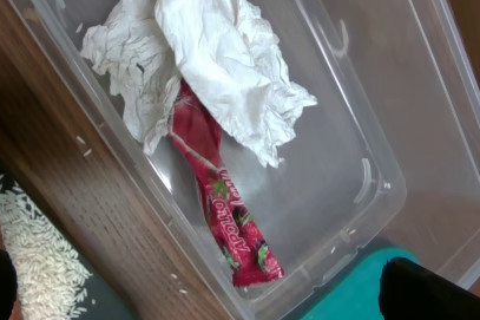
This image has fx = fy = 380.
Robot, how far are your fingertips from the red shiny wrapper located at (196, 130) (meters)? Number only. -> 0.153
